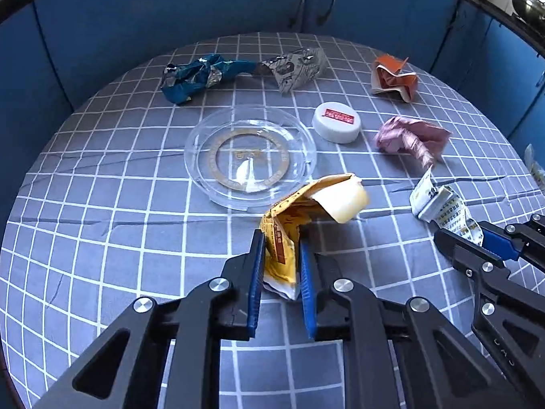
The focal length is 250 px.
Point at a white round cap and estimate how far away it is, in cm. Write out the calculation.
Position in the image: (338, 122)
Edge pixels: (313, 115), (361, 131)
Size in pixels = √((361 - 313)² + (131 - 115)²) = 51 px
Actual size ≈ 4.0 cm
Depth = focal length × actual size / size in pixels = 250 × 4.0 / 51 = 19.6 cm
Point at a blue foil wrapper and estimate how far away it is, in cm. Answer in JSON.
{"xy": [202, 77], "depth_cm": 19.7}
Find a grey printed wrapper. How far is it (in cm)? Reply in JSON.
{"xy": [297, 68], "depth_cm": 21.8}
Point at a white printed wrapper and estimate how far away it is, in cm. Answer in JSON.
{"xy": [441, 207], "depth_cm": 14.2}
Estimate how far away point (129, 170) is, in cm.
15.6
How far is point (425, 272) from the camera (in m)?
0.13
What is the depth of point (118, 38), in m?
0.20
